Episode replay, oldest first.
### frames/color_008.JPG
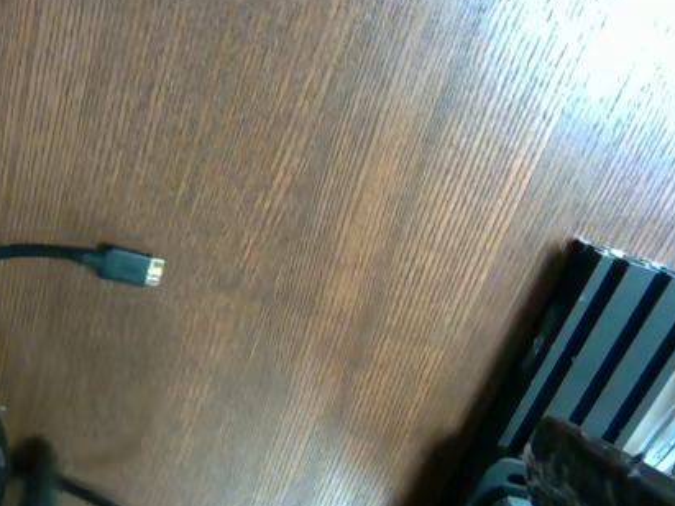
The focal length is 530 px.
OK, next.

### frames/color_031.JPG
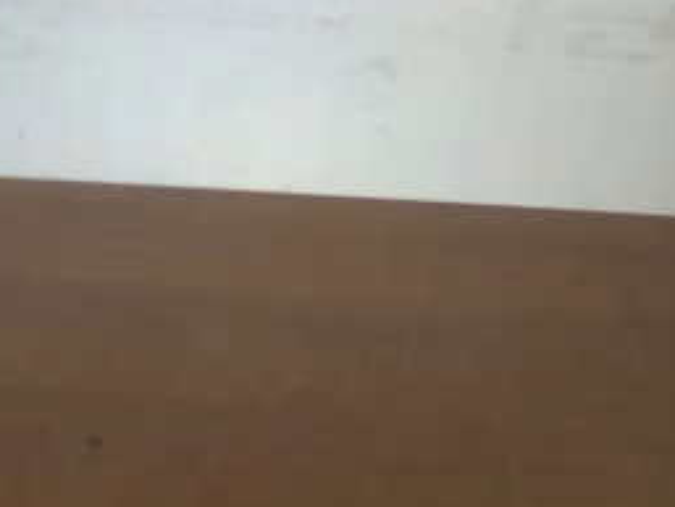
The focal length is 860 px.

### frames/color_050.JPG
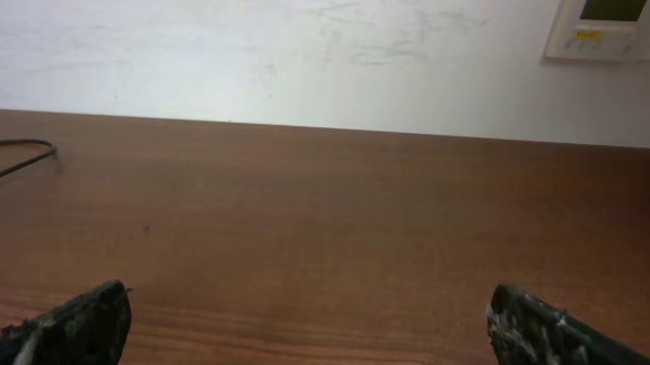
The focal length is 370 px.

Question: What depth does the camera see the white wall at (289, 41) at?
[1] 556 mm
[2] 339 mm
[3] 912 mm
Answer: [1]

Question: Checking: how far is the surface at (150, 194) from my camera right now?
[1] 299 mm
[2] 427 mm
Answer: [2]

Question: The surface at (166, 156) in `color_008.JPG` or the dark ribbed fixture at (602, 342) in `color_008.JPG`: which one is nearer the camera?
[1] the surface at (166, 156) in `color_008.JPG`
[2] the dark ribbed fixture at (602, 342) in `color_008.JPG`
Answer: [1]

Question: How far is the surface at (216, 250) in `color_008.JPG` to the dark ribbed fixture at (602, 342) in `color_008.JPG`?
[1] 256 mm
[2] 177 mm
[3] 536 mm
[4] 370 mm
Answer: [2]

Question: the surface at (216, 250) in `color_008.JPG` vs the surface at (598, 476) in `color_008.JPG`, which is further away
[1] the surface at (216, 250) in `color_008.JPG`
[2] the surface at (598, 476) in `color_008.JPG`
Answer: [1]

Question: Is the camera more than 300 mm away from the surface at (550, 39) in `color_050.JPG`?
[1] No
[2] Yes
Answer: [2]

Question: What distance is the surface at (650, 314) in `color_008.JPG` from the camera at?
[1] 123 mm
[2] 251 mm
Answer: [2]

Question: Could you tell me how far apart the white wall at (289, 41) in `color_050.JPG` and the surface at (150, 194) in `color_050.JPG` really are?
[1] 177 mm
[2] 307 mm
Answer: [2]

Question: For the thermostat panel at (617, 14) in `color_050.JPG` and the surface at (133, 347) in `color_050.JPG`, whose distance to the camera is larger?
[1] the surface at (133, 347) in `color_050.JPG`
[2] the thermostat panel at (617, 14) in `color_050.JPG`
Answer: [2]

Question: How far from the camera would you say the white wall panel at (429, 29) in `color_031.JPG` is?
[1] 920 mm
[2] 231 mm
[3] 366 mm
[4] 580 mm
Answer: [4]

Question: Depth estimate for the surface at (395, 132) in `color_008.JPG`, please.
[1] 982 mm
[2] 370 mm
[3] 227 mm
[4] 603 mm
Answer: [3]

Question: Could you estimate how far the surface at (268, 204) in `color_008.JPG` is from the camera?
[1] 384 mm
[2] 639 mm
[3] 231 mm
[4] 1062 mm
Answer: [3]

